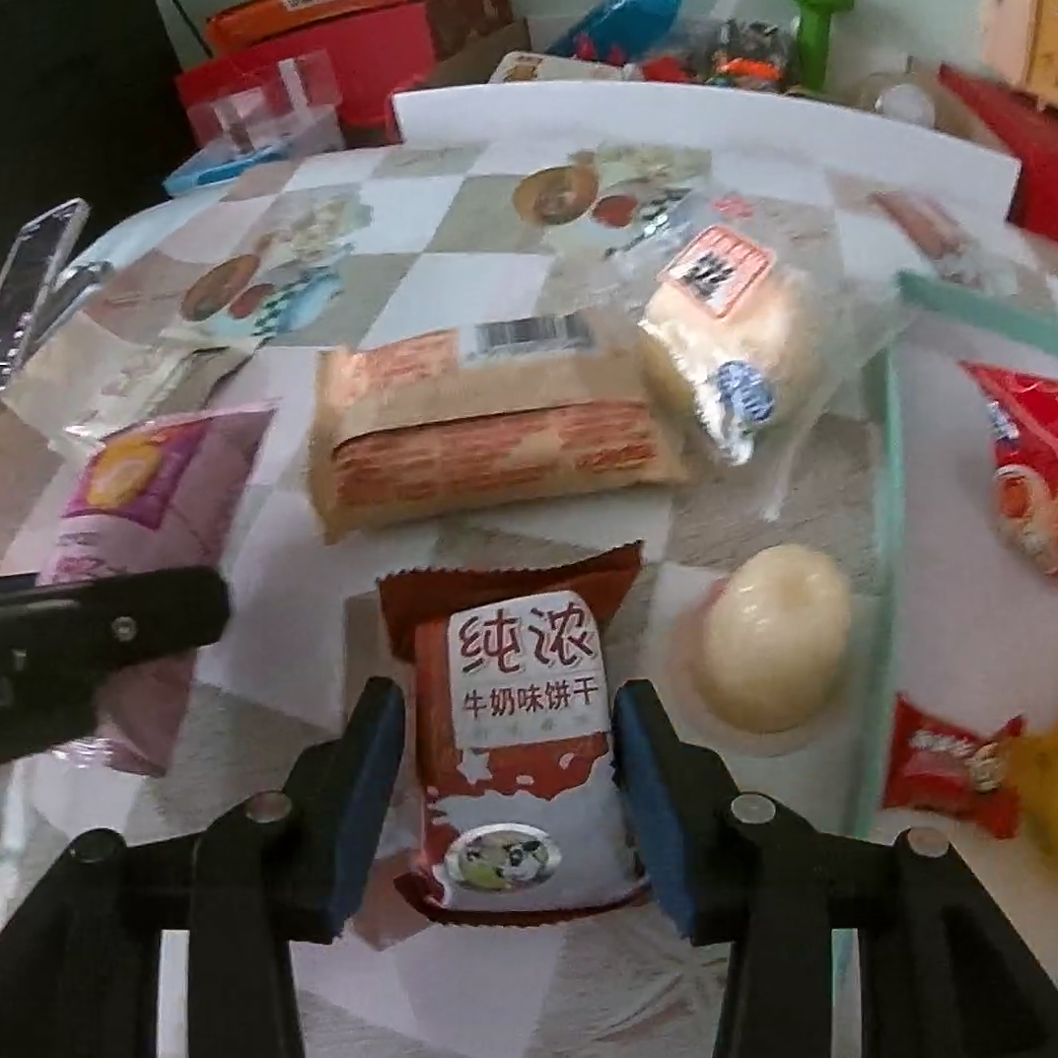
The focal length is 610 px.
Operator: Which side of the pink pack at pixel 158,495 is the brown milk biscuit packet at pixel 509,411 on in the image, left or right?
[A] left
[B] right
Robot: [B] right
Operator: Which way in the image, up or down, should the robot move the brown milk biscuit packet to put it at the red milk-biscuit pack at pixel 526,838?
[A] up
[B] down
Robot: [B] down
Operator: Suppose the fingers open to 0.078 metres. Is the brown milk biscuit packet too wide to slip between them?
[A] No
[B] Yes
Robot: [A] No
